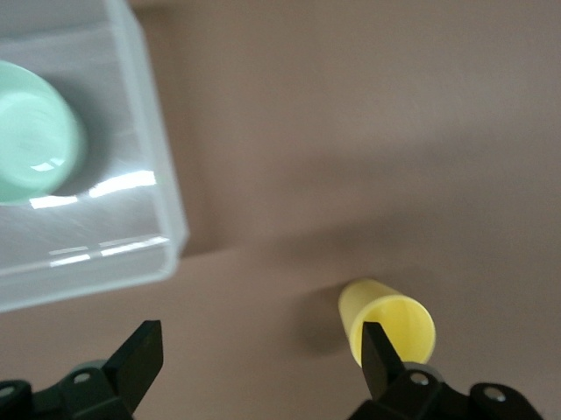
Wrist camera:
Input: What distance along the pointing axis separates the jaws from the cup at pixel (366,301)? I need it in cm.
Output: Depth-wise, along the approach, the cup at pixel (366,301) lies in front of the fingers by 14.5 centimeters.
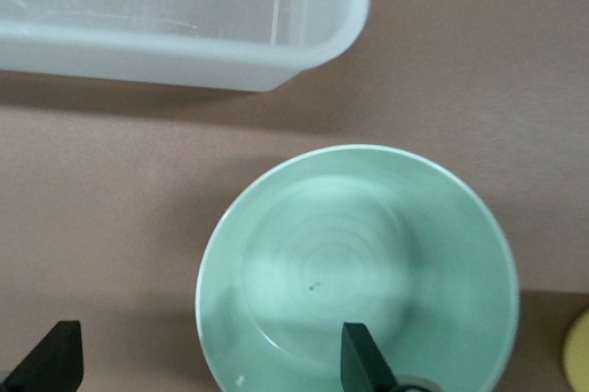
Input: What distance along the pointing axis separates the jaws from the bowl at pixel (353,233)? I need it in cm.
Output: Depth-wise, along the approach, the bowl at pixel (353,233) lies in front of the fingers by 4.7 centimeters.
